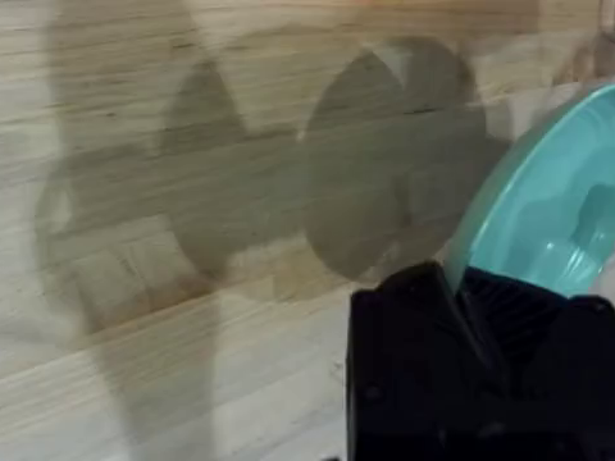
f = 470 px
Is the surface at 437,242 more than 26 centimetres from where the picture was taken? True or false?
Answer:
True.
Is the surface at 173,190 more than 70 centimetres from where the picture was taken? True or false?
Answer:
False.
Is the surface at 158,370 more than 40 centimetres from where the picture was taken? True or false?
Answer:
False.
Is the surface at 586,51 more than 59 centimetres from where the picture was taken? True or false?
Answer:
False.
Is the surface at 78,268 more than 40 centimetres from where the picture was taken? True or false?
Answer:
False.
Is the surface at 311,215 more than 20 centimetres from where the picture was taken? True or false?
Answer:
True.
